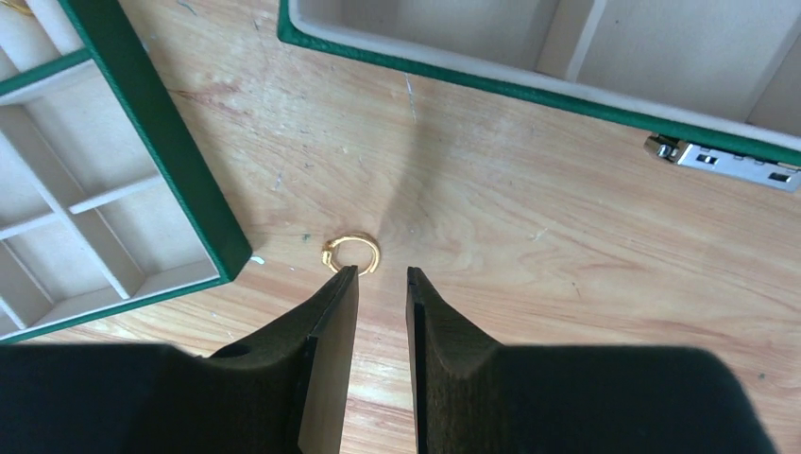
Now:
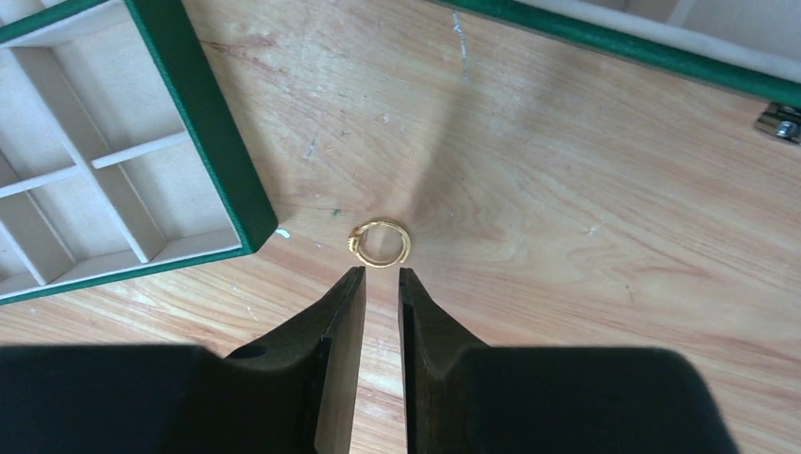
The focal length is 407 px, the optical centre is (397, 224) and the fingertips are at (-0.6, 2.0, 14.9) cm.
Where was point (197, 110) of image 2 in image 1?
[169, 153]
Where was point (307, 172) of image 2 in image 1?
[276, 202]
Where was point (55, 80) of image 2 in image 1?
[28, 134]
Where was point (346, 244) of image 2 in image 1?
[319, 260]
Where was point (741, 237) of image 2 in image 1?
[663, 233]
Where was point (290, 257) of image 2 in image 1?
[266, 282]
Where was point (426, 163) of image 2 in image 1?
[384, 187]
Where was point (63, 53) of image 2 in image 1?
[35, 108]
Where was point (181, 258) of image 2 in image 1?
[162, 292]
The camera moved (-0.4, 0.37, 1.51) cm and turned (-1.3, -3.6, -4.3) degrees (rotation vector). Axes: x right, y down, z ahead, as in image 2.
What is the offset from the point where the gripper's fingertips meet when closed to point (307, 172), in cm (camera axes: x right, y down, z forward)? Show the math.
Match in image 1: (276, 202)
Lens distortion: small
With the camera's turn undone = (276, 202) rotated by (1.3, 3.6, 4.3) degrees = (305, 185)
Disparity in y = 185 - 172 = 13 px
Pixels from centre = 185 - 224 = -39 px
Depth = (focal length * move down - pixels from centre * move ahead) / disparity = (407 * 0.37 - (-39) * 1.51) / 13 = (150.59 - (-58.89)) / 13 = 209.48 / 13 = 16.1 cm
Right of the camera = (x - centre x) * depth / focal length = (307 - 397) * 16.1 / 407 = -3.6 cm
Down from the camera = (y - centre y) * depth / focal length = (172 - 224) * 16.1 / 407 = -2.1 cm
Offset = (right, down, depth) - fingertips = (-3.6, -2.1, 16.1) - (-0.6, 2.0, 14.9) = (-3.0, -4.1, 1.2) cm
Between the fingers? no
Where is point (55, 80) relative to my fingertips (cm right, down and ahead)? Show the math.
Match in image 1: (28, 134)
Lens distortion: small
With the camera's turn undone = (28, 134) rotated by (1.3, 3.6, 4.3) degrees = (78, 104)
Disparity in y = 104 - 80 = 24 px
Pixels from centre = 104 - 224 = -120 px
Depth = (focal length * move down - pixels from centre * move ahead) / disparity = (407 * 0.37 - (-120) * 1.51) / 24 = (150.59 - (-181.2)) / 24 = 331.79 / 24 = 13.8 cm
Right of the camera = (x - centre x) * depth / focal length = (55 - 397) * 13.8 / 407 = -11.6 cm
Down from the camera = (y - centre y) * depth / focal length = (80 - 224) * 13.8 / 407 = -4.9 cm
Offset = (right, down, depth) - fingertips = (-11.6, -4.9, 13.8) - (-0.6, 2.0, 14.9) = (-11.0, -6.9, -1.1) cm
Between the fingers? no
